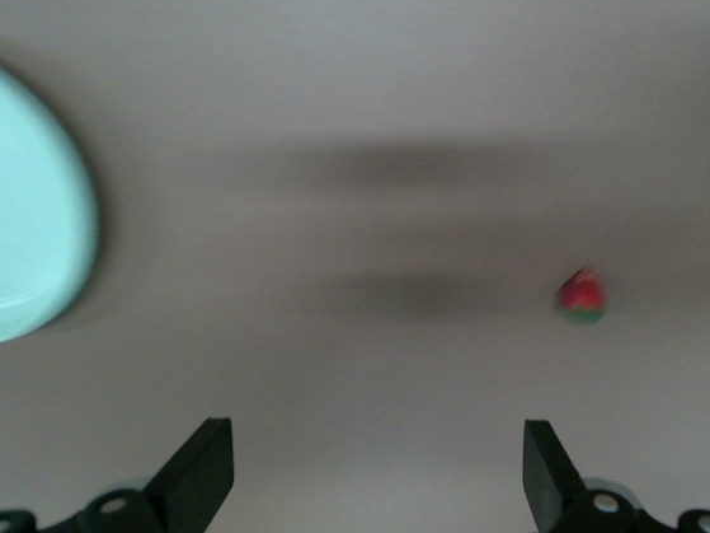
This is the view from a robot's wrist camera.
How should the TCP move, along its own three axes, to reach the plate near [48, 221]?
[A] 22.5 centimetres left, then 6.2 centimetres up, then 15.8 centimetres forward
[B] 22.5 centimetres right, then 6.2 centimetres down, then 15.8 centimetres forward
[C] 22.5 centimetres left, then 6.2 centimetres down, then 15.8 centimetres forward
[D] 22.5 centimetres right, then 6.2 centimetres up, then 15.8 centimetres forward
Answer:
[A] 22.5 centimetres left, then 6.2 centimetres up, then 15.8 centimetres forward
